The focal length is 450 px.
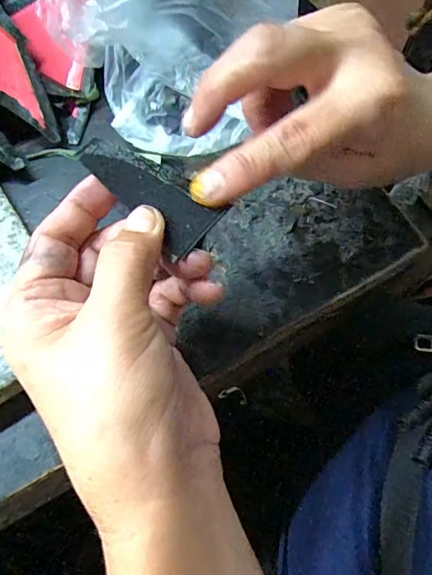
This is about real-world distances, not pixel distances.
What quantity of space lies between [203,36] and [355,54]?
12.5 cm

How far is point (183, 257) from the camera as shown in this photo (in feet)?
0.59

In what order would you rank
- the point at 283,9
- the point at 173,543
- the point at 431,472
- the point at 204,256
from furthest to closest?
the point at 283,9 > the point at 431,472 > the point at 204,256 > the point at 173,543

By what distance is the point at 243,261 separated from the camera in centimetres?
26.3

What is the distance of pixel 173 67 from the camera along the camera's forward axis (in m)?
0.28

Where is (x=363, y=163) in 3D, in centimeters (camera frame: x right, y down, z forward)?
(6.6, -5.6, 20.1)

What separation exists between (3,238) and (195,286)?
12.7 centimetres

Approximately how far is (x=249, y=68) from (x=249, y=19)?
0.12 meters

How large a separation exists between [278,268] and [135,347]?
133mm

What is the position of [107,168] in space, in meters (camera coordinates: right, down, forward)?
(-0.046, -0.050, 0.190)

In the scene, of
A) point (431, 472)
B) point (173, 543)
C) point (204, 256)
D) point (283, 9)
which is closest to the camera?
point (173, 543)

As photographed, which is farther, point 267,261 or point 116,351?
point 267,261

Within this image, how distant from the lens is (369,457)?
29.9 cm

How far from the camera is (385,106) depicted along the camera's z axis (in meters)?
0.18

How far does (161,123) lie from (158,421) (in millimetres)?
208

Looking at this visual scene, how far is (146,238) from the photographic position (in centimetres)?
16.9

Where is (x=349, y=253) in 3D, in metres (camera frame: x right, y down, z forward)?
(0.079, -0.020, 0.266)

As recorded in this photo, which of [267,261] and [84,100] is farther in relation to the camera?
[84,100]

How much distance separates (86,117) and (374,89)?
0.20 meters

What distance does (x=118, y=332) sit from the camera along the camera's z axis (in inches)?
5.79

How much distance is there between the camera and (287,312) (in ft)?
0.83

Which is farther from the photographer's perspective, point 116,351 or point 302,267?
point 302,267

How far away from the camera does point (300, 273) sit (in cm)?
25.9
